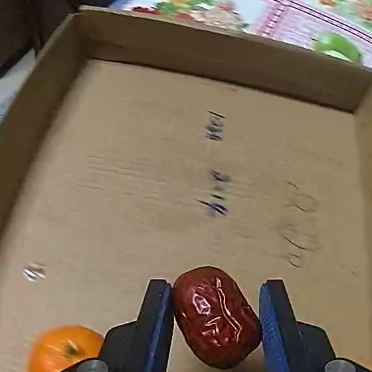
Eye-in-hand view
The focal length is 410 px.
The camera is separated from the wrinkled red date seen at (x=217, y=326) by 0.110 meters.
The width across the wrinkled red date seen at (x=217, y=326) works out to 0.021 meters.
